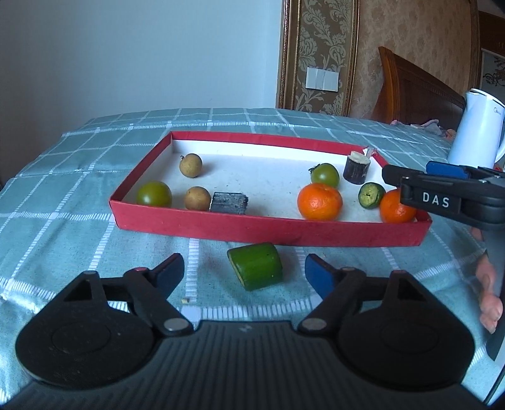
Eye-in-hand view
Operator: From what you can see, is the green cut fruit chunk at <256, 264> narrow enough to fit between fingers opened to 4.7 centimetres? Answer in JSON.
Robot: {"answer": true}
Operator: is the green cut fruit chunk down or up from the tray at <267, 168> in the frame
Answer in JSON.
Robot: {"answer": "down"}
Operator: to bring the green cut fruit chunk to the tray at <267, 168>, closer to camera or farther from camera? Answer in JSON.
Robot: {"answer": "farther"}
